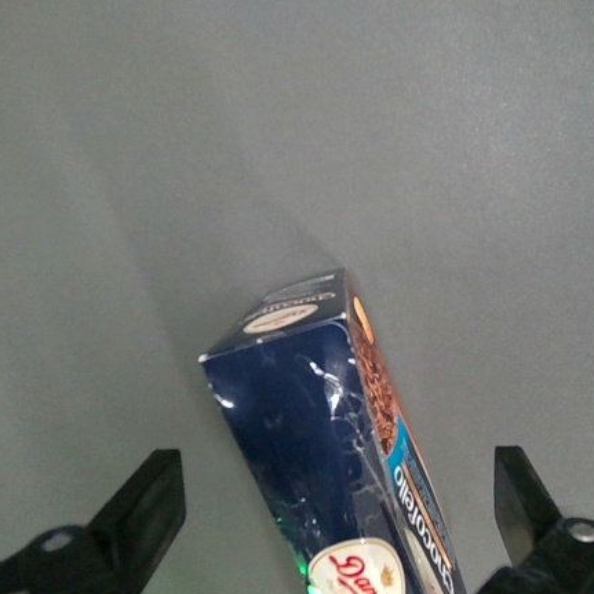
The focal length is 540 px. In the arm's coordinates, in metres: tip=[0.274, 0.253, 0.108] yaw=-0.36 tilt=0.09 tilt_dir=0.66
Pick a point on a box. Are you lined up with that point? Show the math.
Box: at (328, 422)
Where the gripper would land: (333, 448)
Gap right in the picture ≈ -0.001 m
Gap up in the picture ≈ 0.019 m
Picture right, in the arm's axes = (cos(yaw), sin(yaw)) = (cos(-0.36), sin(-0.36)) = (0.936, -0.352)
Picture up, in the arm's axes = (-sin(yaw), cos(yaw)) = (0.352, 0.936)
Move = gap right * picture right + gap up * picture up = -0.001 * (0.936, -0.352) + 0.019 * (0.352, 0.936) = (0.006, 0.018) m
Target = tip + move = (0.274, 0.253) + (0.006, 0.018) = (0.280, 0.271) m
Length of the move = sqrt(0.006^2 + 0.018^2) = 0.019 m
Lined up (within 0.02 m)? 0.019 < 0.02, so yes
